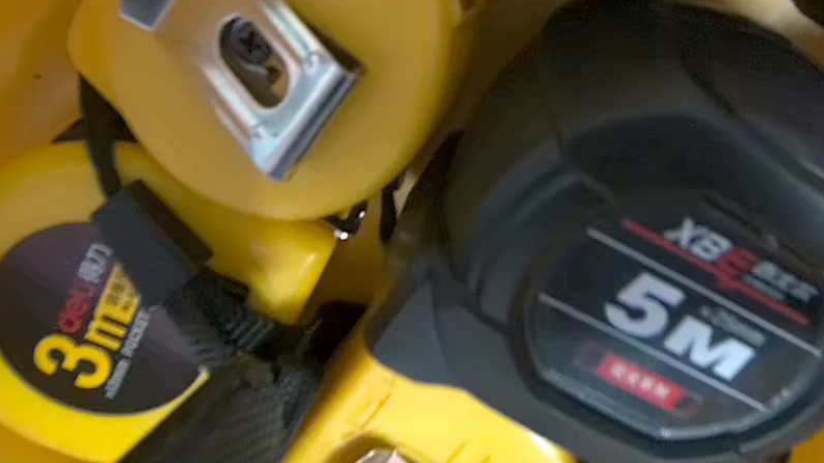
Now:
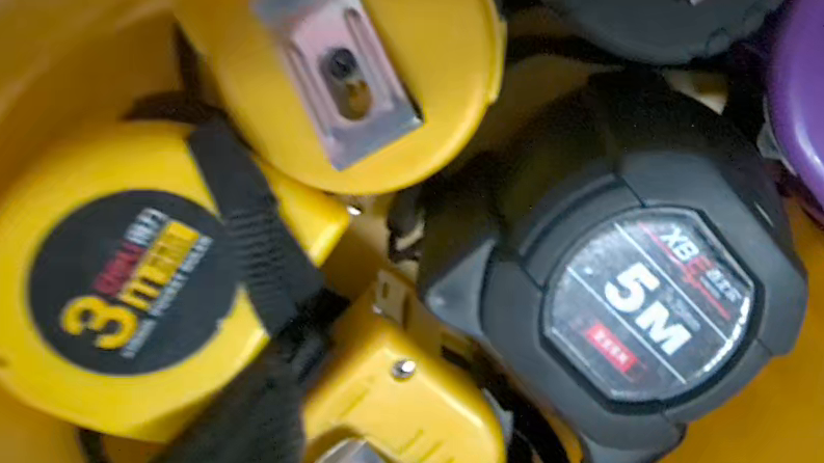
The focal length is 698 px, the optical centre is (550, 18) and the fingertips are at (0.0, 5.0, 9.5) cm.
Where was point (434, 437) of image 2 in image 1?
[481, 451]
